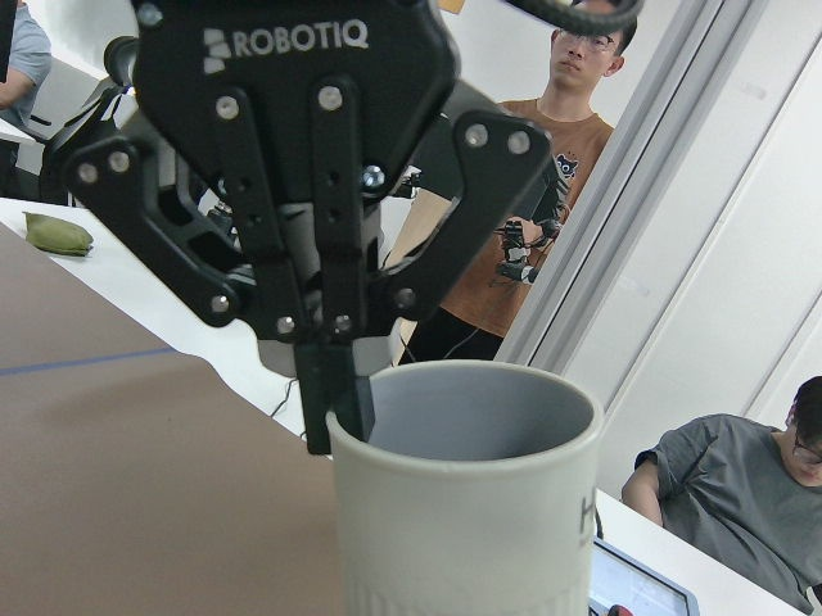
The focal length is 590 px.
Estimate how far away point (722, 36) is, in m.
0.468
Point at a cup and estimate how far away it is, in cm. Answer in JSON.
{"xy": [466, 494], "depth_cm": 13.1}
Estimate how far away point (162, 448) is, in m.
0.547
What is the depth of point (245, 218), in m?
0.151
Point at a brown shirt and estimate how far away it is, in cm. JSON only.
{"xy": [483, 298], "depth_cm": 157.9}
